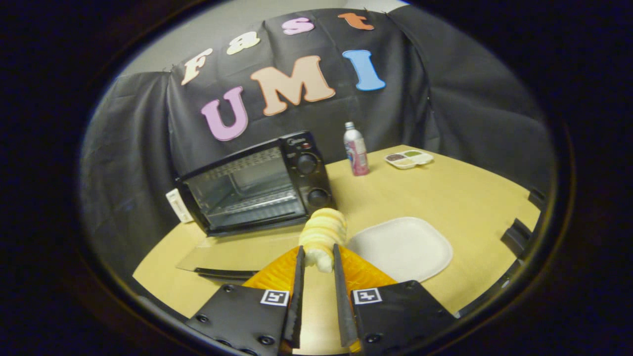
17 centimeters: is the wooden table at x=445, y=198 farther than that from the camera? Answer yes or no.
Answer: Yes.
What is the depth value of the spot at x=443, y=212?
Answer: 24.8 centimeters.
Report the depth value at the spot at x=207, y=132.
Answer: 70.9 centimeters.
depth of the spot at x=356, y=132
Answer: 48.6 centimeters.
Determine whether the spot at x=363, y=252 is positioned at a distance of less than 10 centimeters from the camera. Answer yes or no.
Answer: No.
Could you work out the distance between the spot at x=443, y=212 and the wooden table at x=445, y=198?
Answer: 6.6 centimeters.
